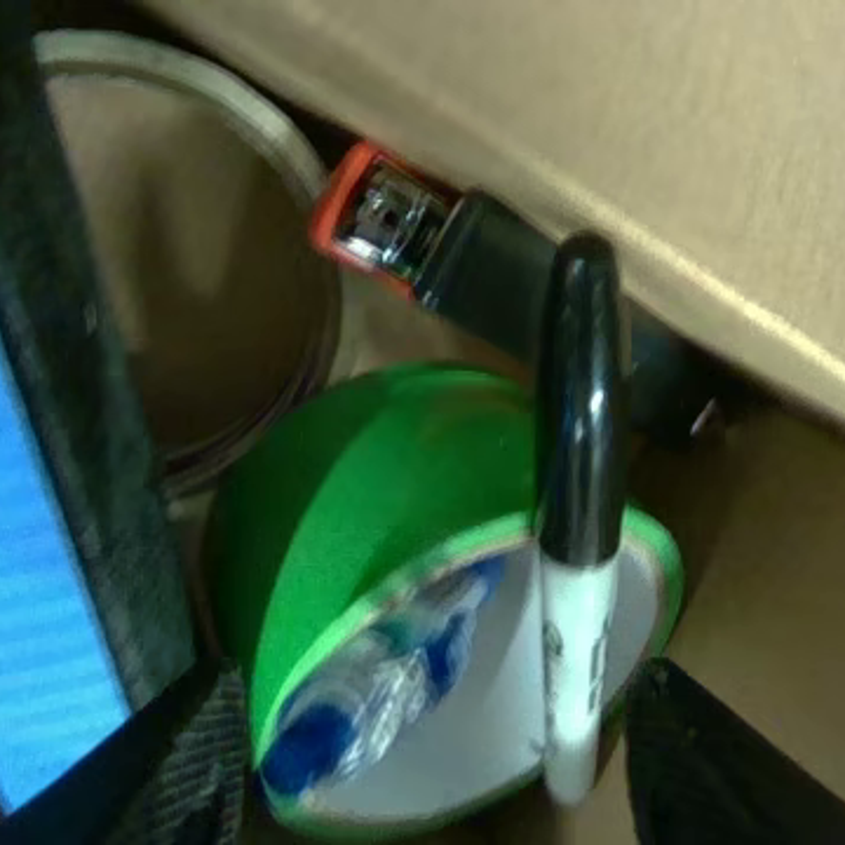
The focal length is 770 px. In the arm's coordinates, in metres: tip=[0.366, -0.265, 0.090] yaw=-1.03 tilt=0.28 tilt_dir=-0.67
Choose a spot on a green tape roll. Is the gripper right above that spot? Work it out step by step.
Green tape roll: at (379, 494)
Where the gripper would land: (398, 589)
Error right in the image ≈ 0.000 m
Error up in the image ≈ 0.009 m
Image right, in the arm's axes = (cos(yaw), sin(yaw)) = (cos(-1.03), sin(-1.03)) = (0.515, -0.857)
Image up, in the arm's axes = (-sin(yaw), cos(yaw)) = (0.857, 0.515)
Move = error right × image right + error up × image up = 0.000 × (0.515, -0.857) + 0.009 × (0.857, 0.515) = (0.008, 0.005) m
New position = tip + move = (0.366, -0.265) + (0.008, 0.005) = (0.374, -0.260) m
Distance to move = √(0.008² + 0.005²) = 0.009 m
Lined up (within 0.02 m)? 0.009 < 0.02, so yes
